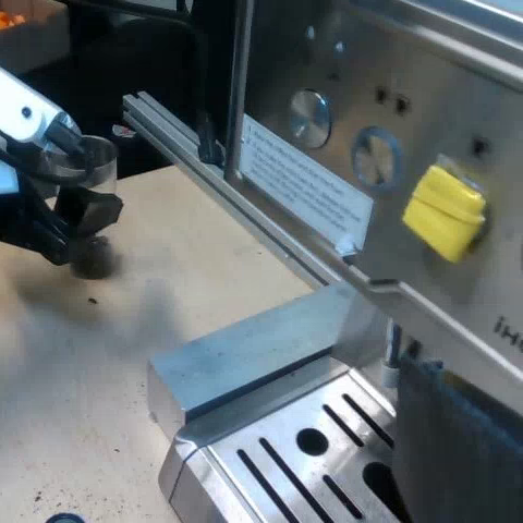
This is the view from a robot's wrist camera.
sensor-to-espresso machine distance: 0.202 m
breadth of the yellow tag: 0.021 m
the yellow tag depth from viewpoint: 0.175 m
